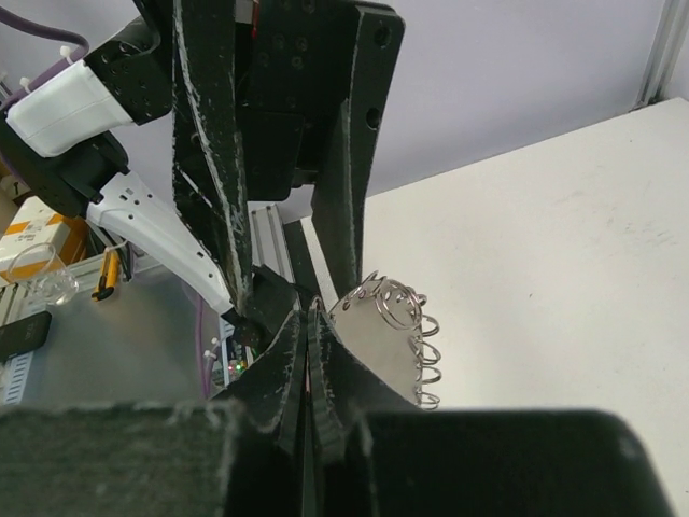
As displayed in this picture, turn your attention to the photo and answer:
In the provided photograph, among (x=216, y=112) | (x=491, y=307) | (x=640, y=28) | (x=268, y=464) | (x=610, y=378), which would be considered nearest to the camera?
(x=268, y=464)

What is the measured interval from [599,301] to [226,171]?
1.897ft

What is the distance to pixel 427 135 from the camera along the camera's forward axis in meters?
0.834

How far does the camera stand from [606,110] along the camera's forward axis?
89.7cm

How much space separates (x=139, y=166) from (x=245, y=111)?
633mm

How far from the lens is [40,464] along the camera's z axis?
0.029 metres

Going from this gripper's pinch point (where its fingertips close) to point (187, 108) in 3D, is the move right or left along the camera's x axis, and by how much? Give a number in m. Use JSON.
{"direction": "left", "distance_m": 0.051}

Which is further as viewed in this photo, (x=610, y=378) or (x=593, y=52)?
(x=593, y=52)

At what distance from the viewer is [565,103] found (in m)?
0.862

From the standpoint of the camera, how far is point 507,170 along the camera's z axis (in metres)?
0.808

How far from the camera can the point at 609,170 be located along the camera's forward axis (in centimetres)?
76.1

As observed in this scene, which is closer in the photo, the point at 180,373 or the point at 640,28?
the point at 180,373

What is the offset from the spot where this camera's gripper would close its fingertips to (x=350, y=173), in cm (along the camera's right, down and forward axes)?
(1.4, -5.5, 4.9)

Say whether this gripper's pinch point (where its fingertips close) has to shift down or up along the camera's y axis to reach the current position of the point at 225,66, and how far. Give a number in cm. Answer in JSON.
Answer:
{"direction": "up", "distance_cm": 9.3}

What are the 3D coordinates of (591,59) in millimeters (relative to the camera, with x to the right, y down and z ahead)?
(415, -335, 812)

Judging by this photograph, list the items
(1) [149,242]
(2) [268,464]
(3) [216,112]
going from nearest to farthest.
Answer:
1. (2) [268,464]
2. (3) [216,112]
3. (1) [149,242]

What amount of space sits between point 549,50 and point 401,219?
0.364 meters

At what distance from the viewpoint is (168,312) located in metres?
0.744

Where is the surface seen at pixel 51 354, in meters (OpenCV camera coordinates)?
(-0.489, 0.160, 0.735)

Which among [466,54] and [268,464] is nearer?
[268,464]

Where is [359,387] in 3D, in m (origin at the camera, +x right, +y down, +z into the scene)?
(0.003, 0.024, 0.086)

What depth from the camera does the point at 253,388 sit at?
0.275 feet

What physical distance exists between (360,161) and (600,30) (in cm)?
77.7

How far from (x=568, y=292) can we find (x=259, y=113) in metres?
0.548

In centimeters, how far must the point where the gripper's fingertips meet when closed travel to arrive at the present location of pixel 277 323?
43.2

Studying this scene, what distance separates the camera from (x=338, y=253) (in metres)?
0.202

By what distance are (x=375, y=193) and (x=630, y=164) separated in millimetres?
415
